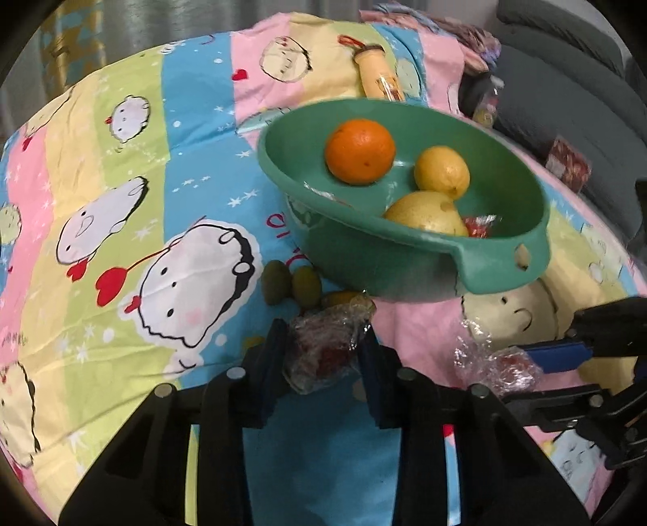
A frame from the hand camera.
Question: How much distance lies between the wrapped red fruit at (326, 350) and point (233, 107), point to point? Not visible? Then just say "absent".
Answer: Just about 399mm.

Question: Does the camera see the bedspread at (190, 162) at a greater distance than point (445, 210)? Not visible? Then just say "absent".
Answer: yes

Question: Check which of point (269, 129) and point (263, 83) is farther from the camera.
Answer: That would be point (263, 83).

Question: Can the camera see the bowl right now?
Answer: yes

